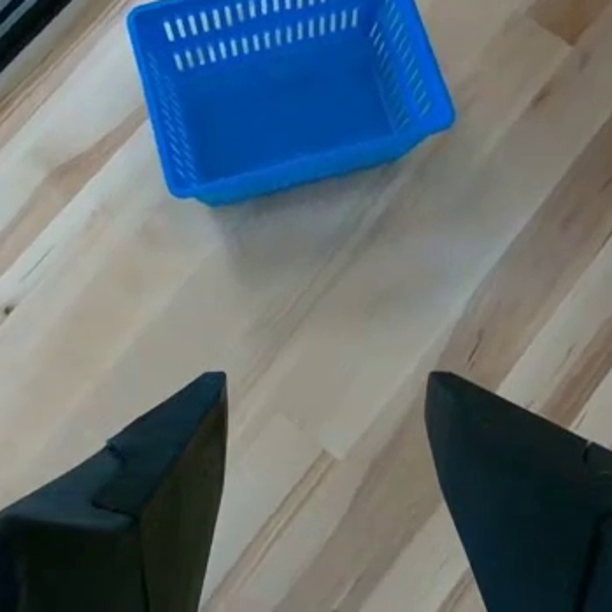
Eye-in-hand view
**Project the fingertip-to-loose blue basket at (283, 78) vector onto the approach axis: how long is it? (in meters) Roughly is fine.**
0.29 metres from the fingertips.

**Based on the hand-eye camera, up or down to aim at the loose blue basket?**
Needs to go up.

